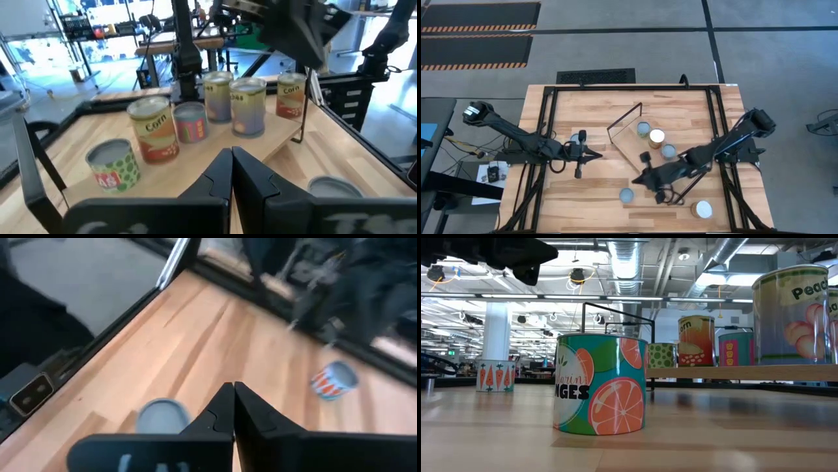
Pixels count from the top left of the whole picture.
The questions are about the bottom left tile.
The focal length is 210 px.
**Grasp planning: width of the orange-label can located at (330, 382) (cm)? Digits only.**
5.9

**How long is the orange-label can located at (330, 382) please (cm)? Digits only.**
8.4

